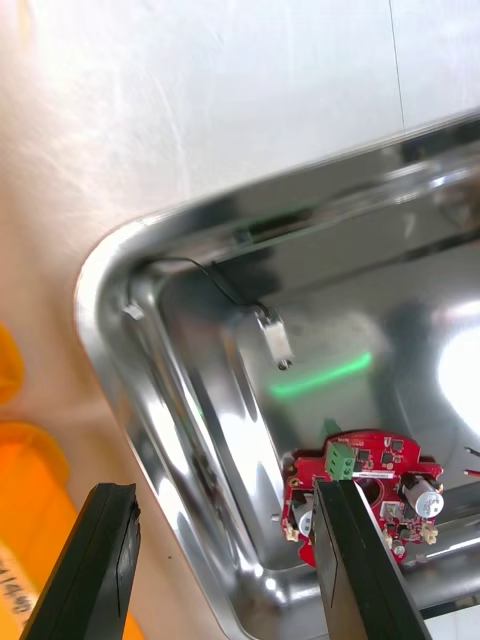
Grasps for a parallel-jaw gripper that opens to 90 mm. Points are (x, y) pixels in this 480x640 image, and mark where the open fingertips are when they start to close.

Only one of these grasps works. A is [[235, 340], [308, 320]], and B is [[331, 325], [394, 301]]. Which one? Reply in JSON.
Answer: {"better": "A", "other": "misses"}

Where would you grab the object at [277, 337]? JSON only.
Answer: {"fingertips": [[244, 349], [306, 326]]}

